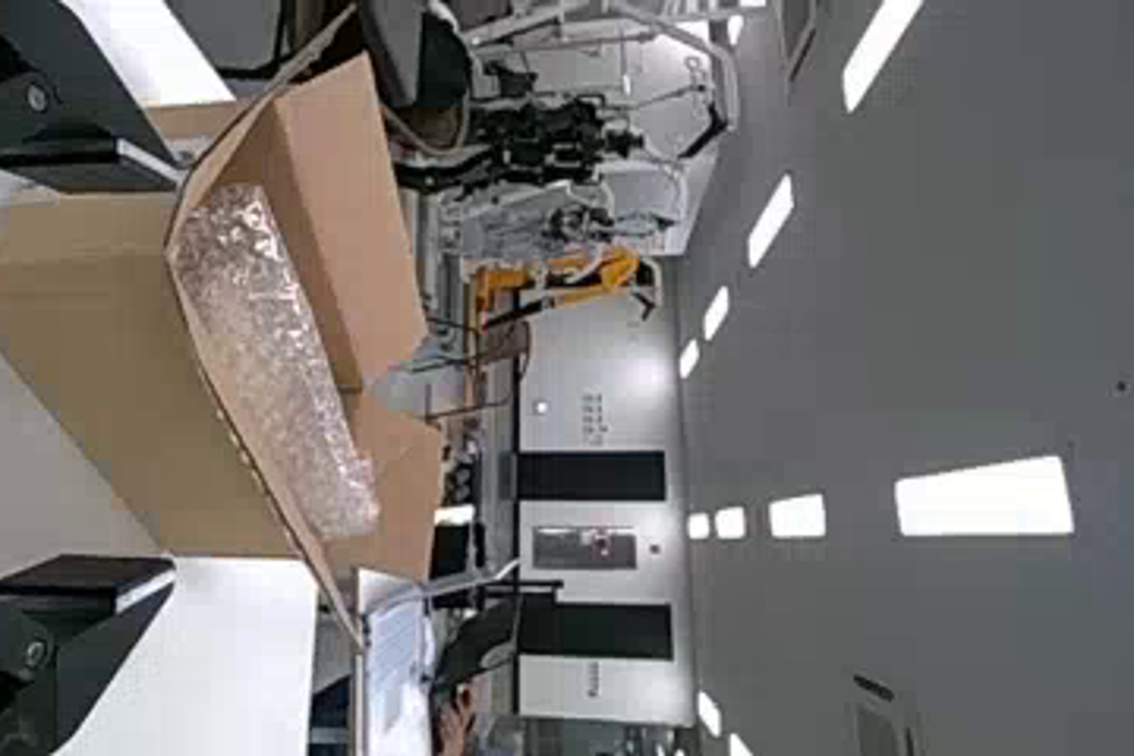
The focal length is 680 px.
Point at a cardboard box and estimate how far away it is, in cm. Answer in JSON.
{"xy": [61, 281], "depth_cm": 29.3}
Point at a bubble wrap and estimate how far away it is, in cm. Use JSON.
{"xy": [231, 263], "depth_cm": 29.1}
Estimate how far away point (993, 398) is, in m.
2.77
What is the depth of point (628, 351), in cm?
884.5
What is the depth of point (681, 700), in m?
8.62
